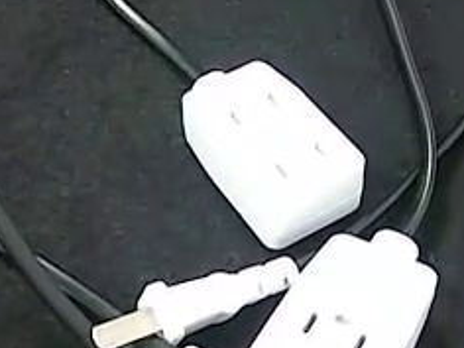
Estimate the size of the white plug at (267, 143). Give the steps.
Physical span ≈ 5.3 cm
Opposite edges: (211, 72), (332, 223)
Span in pixels = √((332 - 211)² + (223 - 72)²) = 193 px
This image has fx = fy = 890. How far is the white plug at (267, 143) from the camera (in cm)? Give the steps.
Depth = focal length · physical span / span in pixels = 890 · 5.3 / 193 = 24.4 cm
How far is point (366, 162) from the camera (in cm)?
24.7
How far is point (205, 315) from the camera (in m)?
0.207
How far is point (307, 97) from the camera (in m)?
0.260
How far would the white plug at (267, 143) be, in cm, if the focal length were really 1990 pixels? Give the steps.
Depth = focal length · physical span / span in pixels = 1990 · 5.3 / 193 = 54.6 cm
